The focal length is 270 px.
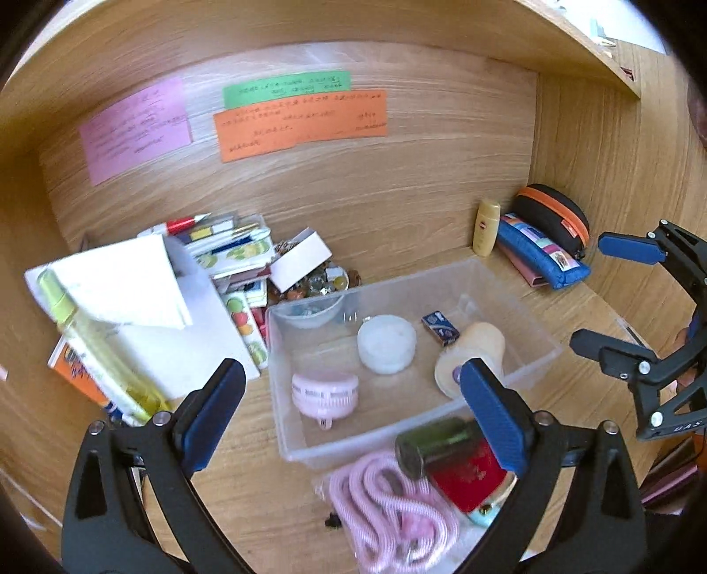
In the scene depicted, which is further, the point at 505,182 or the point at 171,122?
the point at 505,182

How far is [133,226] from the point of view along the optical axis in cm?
25.4

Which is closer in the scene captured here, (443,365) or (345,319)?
(443,365)

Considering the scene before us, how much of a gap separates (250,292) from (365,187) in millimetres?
204

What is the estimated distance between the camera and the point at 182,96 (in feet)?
0.643

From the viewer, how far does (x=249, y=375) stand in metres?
0.289

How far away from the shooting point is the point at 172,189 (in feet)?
0.836

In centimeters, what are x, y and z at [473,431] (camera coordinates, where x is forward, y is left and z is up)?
(17.6, -9.6, -11.6)

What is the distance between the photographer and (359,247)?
399 millimetres

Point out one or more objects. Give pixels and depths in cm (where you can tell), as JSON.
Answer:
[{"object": "small blue packet", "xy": [439, 327], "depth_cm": 31.9}, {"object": "white round tub", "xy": [386, 343], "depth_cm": 28.2}, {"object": "tabletop", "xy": [423, 275], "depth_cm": 30.2}, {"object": "dark green bottle", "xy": [435, 445], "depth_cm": 16.1}, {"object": "clear bin", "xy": [536, 329]}, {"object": "coiled pink cord", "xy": [389, 507]}]

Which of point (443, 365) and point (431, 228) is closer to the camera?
point (443, 365)

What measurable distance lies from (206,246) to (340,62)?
256 mm

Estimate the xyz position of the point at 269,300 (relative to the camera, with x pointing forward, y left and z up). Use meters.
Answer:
(0.296, 0.093, -0.018)

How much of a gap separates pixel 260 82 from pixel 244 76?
2.0 centimetres

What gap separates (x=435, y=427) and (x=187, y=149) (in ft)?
1.198

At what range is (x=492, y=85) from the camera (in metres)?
0.299

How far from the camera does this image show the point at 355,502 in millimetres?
155

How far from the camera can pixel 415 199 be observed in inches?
15.20
